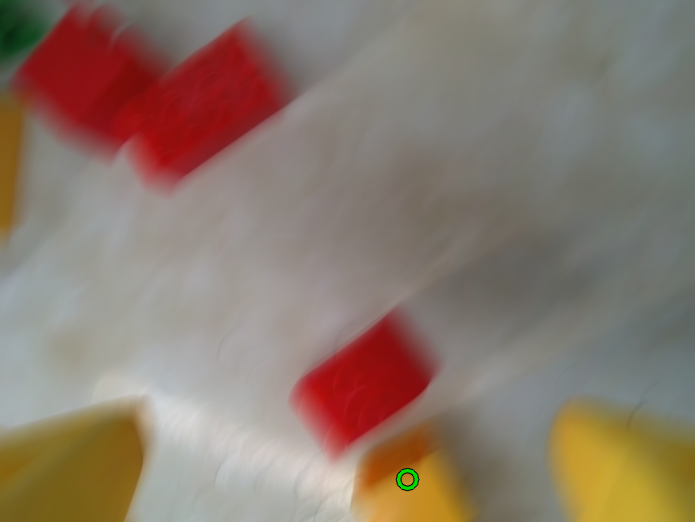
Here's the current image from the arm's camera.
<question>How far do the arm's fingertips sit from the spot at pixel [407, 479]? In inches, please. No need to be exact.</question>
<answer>3 in</answer>
